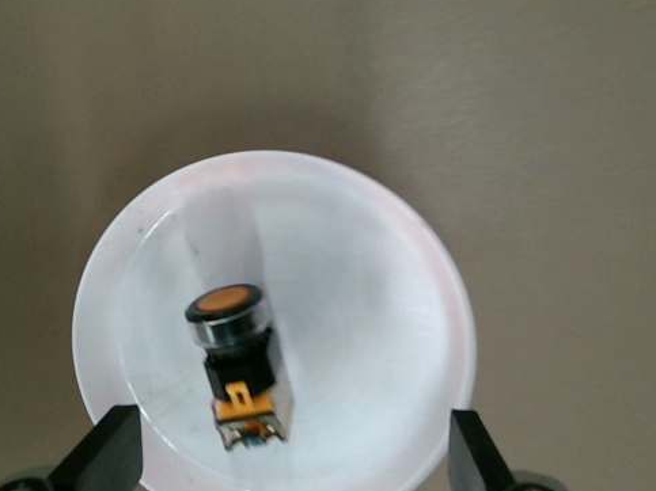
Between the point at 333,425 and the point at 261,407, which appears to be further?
the point at 333,425

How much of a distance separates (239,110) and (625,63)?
0.575 feet

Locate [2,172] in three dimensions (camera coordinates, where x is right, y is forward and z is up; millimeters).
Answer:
(-159, 255, 35)

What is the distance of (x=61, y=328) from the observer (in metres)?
0.267

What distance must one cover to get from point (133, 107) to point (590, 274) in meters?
0.229

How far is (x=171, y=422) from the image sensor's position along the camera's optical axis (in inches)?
10.47

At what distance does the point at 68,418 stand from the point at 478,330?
21.5 centimetres

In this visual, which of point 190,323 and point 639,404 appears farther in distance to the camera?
point 639,404

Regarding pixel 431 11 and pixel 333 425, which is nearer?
pixel 431 11

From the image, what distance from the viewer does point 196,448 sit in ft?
0.875

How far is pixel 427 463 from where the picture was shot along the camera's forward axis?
24.8cm

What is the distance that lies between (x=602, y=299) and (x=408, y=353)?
0.315 ft

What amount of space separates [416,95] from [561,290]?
115 millimetres

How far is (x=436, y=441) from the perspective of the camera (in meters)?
0.248

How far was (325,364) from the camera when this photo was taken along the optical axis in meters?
0.257

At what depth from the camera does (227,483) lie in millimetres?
265

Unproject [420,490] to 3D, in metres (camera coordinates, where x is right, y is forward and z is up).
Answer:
(0.047, 0.270, -0.125)

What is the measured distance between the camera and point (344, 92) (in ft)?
0.783

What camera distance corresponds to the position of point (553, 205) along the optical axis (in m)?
0.241

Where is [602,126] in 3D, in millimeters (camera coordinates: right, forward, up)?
(124, 234, 54)

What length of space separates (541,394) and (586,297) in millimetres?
52
